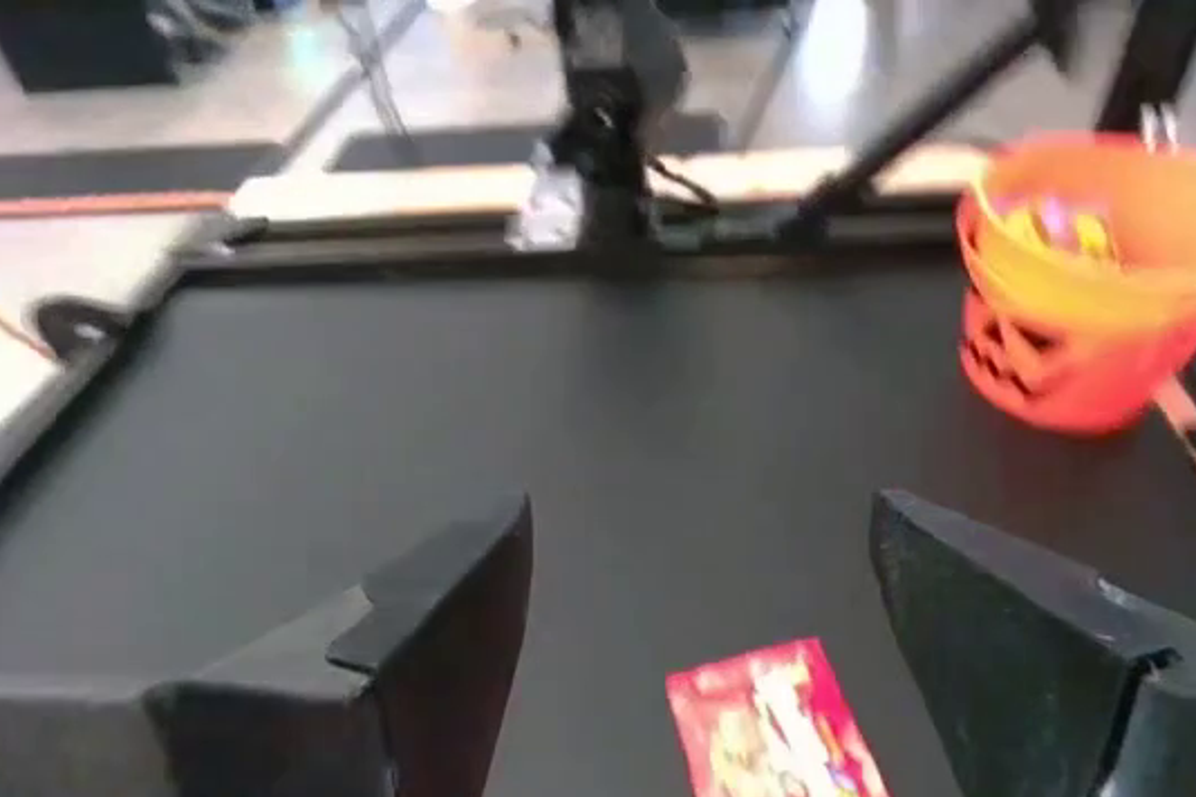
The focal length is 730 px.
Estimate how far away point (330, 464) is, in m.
0.447
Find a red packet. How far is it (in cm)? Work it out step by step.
Pixel: (778, 722)
Opposite edges: (687, 764), (853, 718)
Size in pixels = sqrt((853 - 687)^2 + (764 - 718)^2) = 172 px
True size: about 7.4 cm
Distance from the camera = focal length * true size / size in pixels = 730 * 7.4 / 172 = 31.4 cm
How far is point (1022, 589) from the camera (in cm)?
7.2
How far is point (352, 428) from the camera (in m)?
0.467
